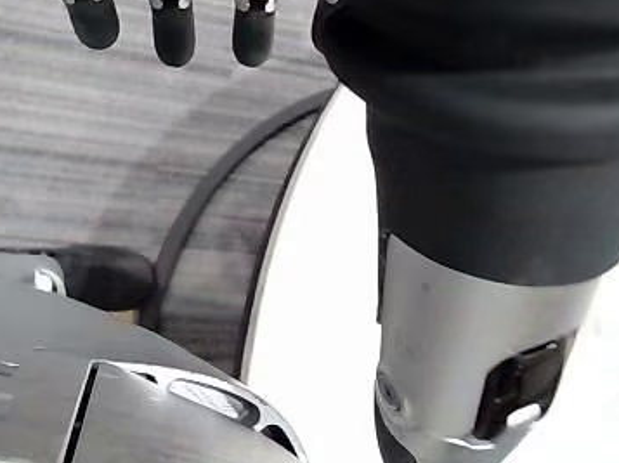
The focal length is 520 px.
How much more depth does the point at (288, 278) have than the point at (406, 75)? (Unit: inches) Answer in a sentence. The distance from the camera to the point at (288, 278) exceeds that to the point at (406, 75) by 7.9 in.
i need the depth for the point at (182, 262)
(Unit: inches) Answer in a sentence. The camera is separated from the point at (182, 262) by 22.2 in.
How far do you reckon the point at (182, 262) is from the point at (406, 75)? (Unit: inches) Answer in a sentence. Measured in 3D, the distance from the point at (182, 262) to the point at (406, 75) is 20.7 in.
